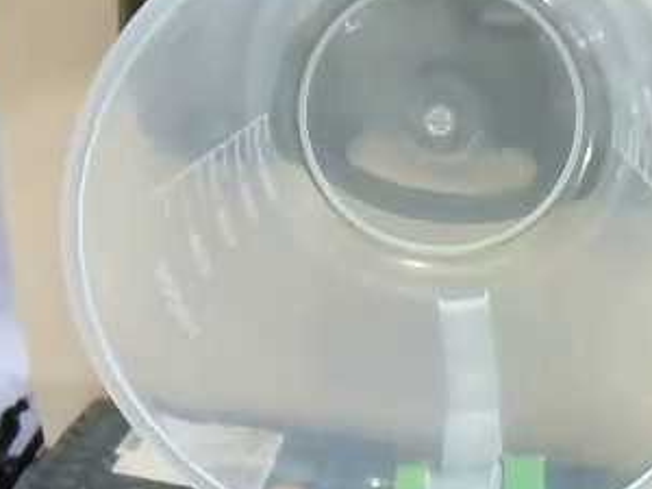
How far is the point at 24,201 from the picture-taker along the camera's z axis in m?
0.410

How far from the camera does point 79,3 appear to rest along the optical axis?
0.358 m

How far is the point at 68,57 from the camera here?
0.371m

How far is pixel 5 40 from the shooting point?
1.223ft

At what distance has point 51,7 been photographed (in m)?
0.362

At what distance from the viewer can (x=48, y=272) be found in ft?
1.400

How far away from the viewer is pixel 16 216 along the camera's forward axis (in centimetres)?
41.6

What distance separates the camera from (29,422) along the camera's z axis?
1.698 m

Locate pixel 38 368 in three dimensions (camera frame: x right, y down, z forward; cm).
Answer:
(-17.7, 7.3, 45.8)

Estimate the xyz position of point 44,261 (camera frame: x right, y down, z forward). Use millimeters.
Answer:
(-158, 8, 425)

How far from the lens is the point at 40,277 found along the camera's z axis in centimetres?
42.9
